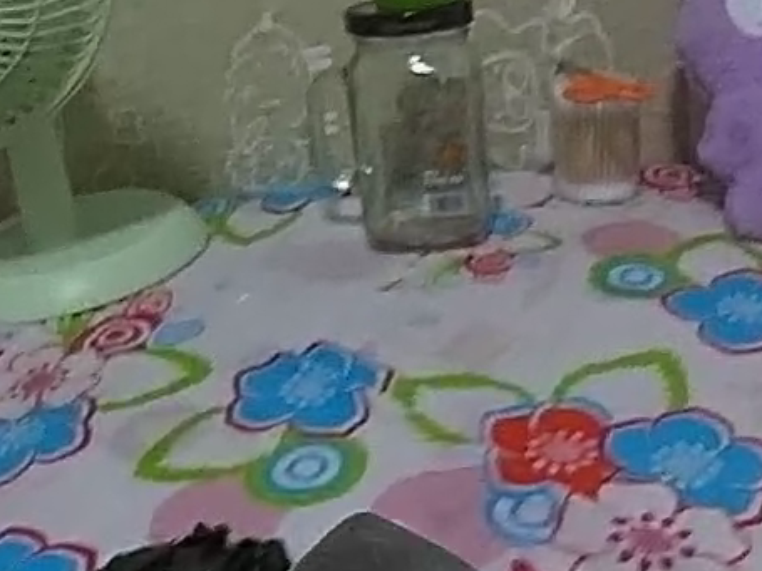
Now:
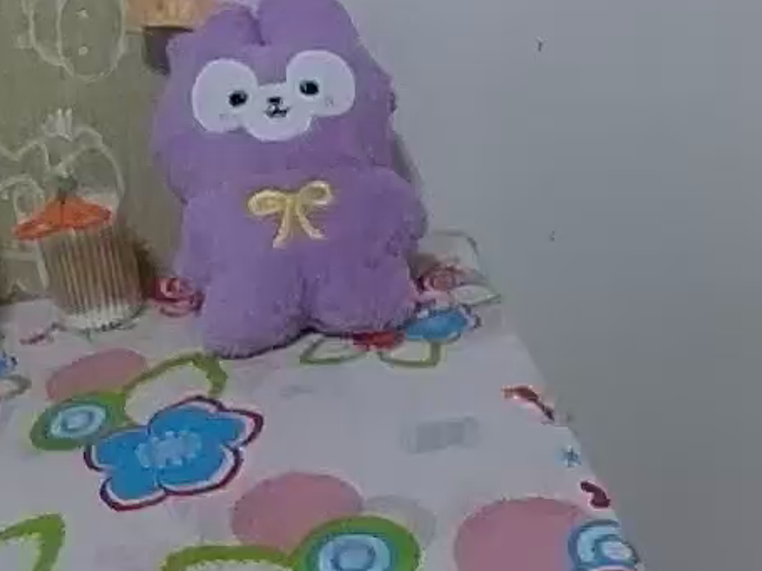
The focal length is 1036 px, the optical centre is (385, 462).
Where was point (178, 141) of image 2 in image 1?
[713, 37]
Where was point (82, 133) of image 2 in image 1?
[583, 19]
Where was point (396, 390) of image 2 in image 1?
out of view
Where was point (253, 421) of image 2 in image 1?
out of view
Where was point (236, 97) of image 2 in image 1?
out of view
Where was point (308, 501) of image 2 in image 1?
out of view
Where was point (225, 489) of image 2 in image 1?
out of view
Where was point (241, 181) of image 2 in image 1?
out of view
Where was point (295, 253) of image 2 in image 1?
out of view
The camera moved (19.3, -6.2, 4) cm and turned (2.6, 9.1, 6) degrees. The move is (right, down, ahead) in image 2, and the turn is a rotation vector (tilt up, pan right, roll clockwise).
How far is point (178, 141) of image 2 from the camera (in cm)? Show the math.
Same point in image 1: (713, 37)
Lens distortion: too large to triangulate
Estimated depth ≈ 54.9 cm
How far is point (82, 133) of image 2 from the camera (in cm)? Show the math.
Same point in image 1: (583, 19)
Lens distortion: too large to triangulate
Estimated depth ≈ 62.2 cm
